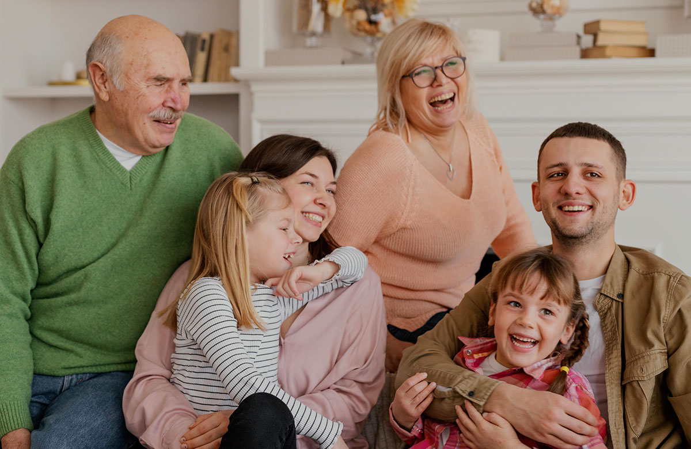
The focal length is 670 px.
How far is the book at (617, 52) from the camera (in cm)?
264.1
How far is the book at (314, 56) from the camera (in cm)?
290.6
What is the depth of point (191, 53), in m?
3.13
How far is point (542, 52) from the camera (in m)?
2.70
